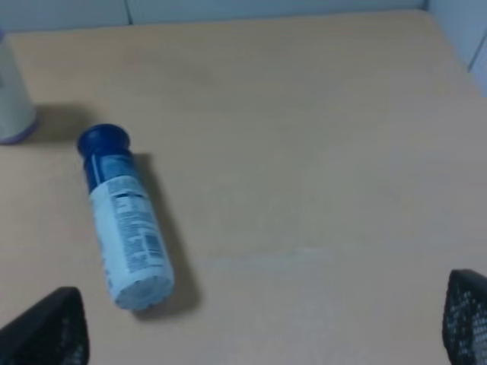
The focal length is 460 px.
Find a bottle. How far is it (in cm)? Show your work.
Position in the image: (139, 274)
Edge pixels: (95, 224), (151, 207)
Size in pixels = √((151 - 95)² + (224 - 207)²) = 59 px
Physical size ≈ 4.7 cm
Distance = focal length · physical size / size in pixels = 460 · 4.7 / 59 = 36.6 cm
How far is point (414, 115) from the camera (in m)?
0.524
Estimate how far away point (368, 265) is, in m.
0.399
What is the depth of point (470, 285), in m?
0.097
